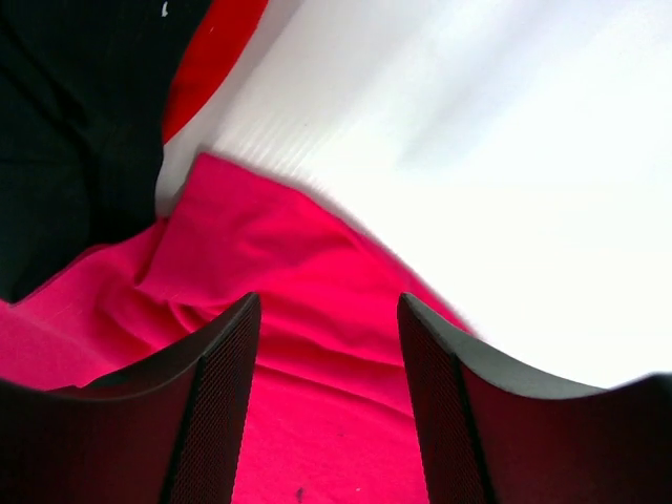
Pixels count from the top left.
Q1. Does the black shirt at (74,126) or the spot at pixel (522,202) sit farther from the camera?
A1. the spot at pixel (522,202)

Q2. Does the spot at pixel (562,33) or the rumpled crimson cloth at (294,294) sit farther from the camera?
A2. the rumpled crimson cloth at (294,294)

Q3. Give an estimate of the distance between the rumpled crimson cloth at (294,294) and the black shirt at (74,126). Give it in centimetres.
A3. 15.1 cm

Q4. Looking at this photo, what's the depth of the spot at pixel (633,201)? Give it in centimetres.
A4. 25.0 cm

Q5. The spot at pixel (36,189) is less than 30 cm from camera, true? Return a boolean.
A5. true

